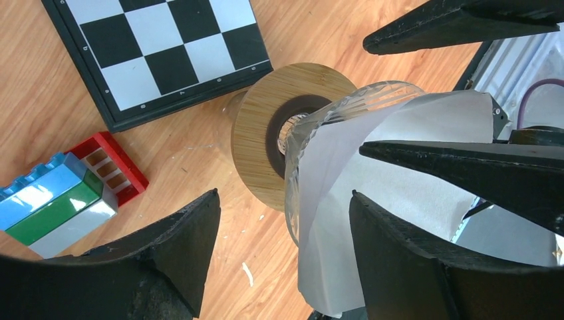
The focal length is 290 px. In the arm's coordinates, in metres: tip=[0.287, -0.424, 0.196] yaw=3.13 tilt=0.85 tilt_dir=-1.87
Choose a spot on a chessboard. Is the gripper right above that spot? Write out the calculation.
Chessboard: pixel (165, 53)
Spot straight below the gripper: (267, 185)
Error right in the picture ~ -0.066 m
Error up in the picture ~ 0.102 m
Picture right, in the arm's axes = (cos(yaw), sin(yaw)) = (cos(3.13), sin(3.13)) = (-1.000, 0.012)
Picture up, in the arm's axes = (-sin(yaw), cos(yaw)) = (-0.012, -1.000)
Move = error right * picture right + error up * picture up = -0.066 * (-1.000, 0.012) + 0.102 * (-0.012, -1.000) = (0.065, -0.103) m
New position = tip + move = (0.287, -0.424) + (0.065, -0.103) = (0.352, -0.527) m
Distance to move = sqrt(0.065**2 + (-0.103)**2) = 0.122 m
Lined up (within 0.02 m)? 0.122 >= 0.02, so no
